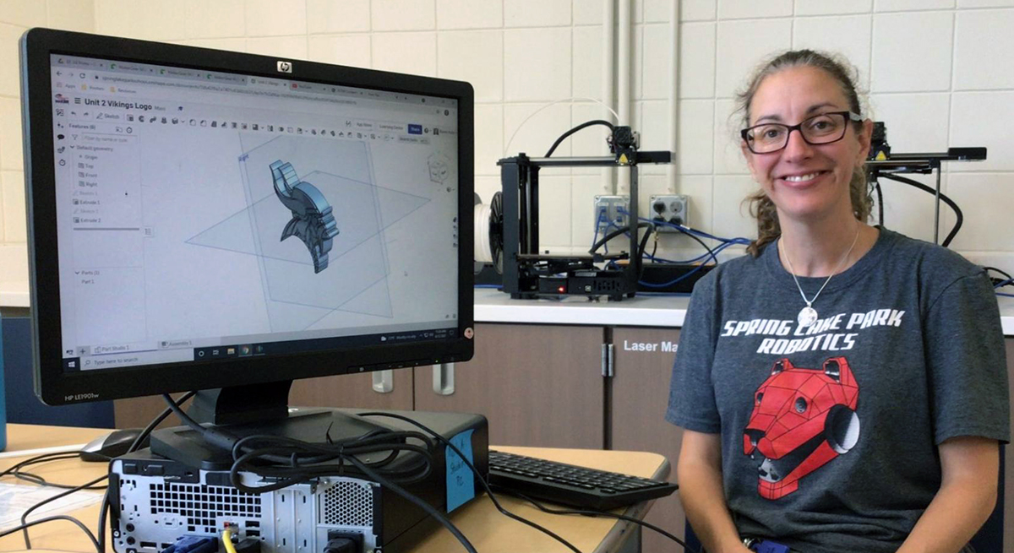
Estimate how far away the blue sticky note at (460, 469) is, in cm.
87.5
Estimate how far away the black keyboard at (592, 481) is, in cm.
93.2
